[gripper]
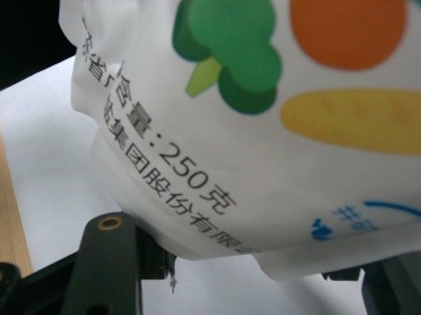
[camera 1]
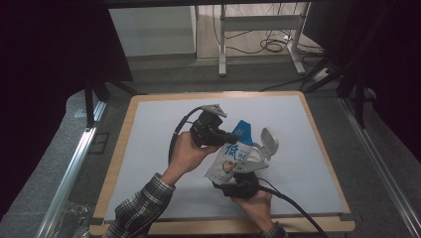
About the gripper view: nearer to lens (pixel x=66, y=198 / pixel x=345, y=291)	pixel x=345, y=291
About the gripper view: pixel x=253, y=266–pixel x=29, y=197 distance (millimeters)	166
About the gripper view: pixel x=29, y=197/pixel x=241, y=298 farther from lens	pixel x=29, y=197
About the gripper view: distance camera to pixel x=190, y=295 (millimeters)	134
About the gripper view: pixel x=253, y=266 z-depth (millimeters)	136
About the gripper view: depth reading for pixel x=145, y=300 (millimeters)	138
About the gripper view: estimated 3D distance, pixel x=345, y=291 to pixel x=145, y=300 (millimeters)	91
